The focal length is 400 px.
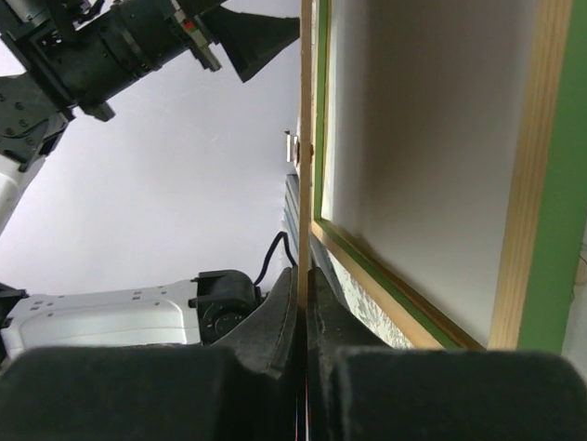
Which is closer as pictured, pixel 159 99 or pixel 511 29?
pixel 511 29

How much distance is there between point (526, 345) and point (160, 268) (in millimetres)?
737

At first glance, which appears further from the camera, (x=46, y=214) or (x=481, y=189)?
(x=46, y=214)

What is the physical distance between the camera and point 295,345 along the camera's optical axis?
0.263 feet

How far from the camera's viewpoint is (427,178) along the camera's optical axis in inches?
9.70

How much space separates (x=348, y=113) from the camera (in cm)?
39.6

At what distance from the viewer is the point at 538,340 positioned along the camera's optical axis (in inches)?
5.70

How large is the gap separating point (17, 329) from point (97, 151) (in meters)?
0.34

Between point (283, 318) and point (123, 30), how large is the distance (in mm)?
322

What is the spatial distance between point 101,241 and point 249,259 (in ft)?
0.91

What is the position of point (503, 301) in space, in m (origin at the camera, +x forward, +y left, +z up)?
(0.157, -0.084, -0.032)

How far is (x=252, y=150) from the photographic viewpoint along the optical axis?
0.71 metres

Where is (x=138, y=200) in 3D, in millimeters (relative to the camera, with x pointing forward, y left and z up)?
(719, 273, 35)

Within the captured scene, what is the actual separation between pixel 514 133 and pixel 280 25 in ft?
0.91

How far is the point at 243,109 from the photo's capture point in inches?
26.42

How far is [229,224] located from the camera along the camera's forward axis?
777mm

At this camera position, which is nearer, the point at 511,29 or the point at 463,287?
the point at 511,29

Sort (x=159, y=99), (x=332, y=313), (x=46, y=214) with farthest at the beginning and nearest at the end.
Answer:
(x=46, y=214) → (x=159, y=99) → (x=332, y=313)

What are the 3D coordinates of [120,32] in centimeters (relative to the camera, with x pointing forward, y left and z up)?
(32.8, 14.0, 15.2)

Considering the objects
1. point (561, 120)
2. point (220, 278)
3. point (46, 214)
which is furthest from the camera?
point (46, 214)

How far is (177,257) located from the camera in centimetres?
79.0

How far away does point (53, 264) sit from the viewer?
0.75 meters

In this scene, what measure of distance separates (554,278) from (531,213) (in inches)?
0.97
